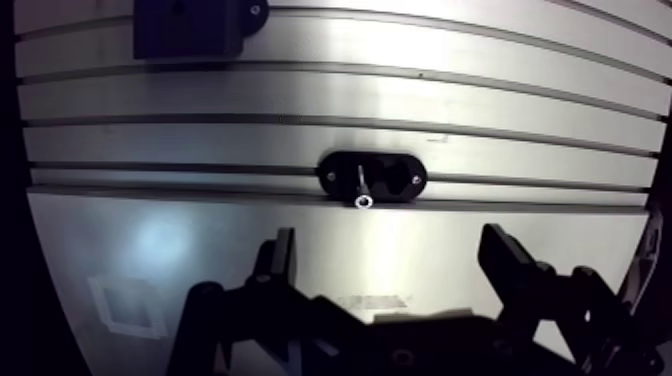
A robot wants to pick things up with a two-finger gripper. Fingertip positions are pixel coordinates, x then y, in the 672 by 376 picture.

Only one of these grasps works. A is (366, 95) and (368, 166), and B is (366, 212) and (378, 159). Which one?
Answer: B

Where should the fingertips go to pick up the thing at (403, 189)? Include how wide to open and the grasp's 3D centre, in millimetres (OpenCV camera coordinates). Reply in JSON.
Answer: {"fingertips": [[353, 171], [391, 206]], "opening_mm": 52, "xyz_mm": [47, -2, 351]}

